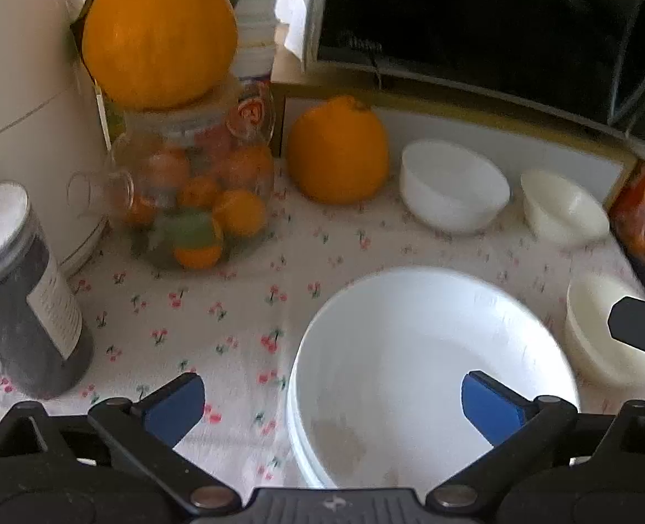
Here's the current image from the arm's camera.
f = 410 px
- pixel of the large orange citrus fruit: (158, 35)
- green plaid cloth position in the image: No green plaid cloth in view.
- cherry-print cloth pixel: (224, 307)
